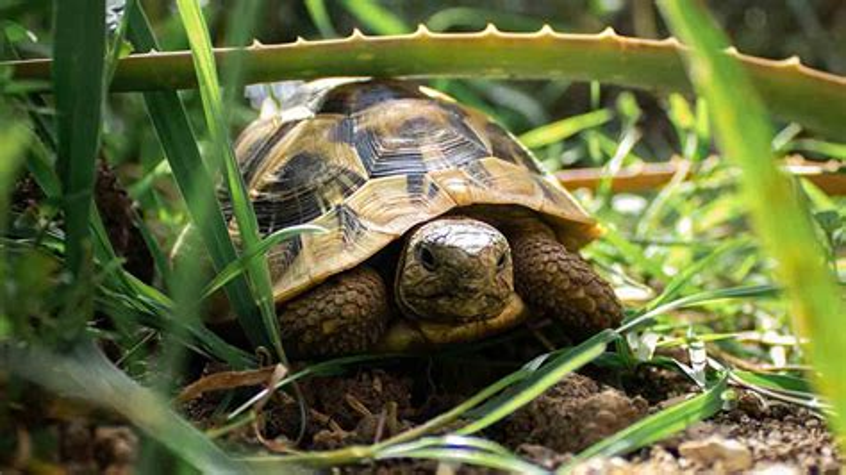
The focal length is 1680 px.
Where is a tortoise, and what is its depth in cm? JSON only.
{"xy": [411, 222], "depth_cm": 56.2}
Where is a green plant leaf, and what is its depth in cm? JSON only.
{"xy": [197, 183], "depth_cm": 48.9}
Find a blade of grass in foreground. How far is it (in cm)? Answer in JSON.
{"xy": [473, 406], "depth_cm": 50.5}
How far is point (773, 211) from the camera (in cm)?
36.3
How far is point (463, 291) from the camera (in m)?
0.55
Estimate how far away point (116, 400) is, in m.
0.42
